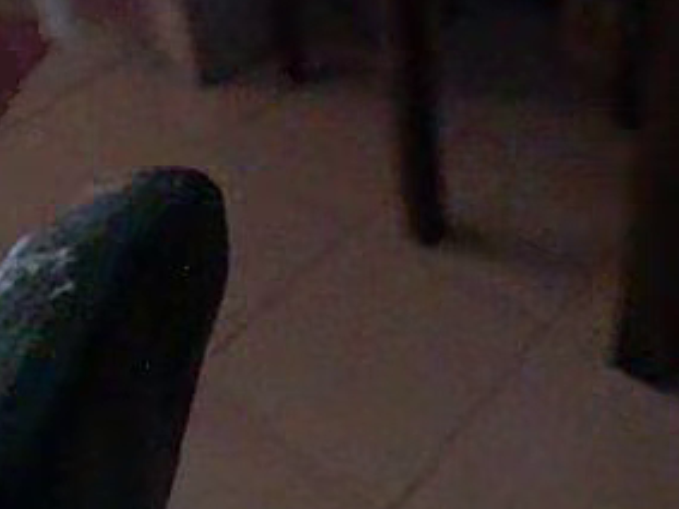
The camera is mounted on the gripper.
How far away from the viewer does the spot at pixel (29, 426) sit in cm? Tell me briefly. It's roughly 6.5 centimetres from the lens.
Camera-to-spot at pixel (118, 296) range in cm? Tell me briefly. Around 7.5 centimetres.
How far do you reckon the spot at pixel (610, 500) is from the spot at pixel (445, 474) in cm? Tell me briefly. Looks like 14.9 centimetres.
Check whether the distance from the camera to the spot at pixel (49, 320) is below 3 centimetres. No
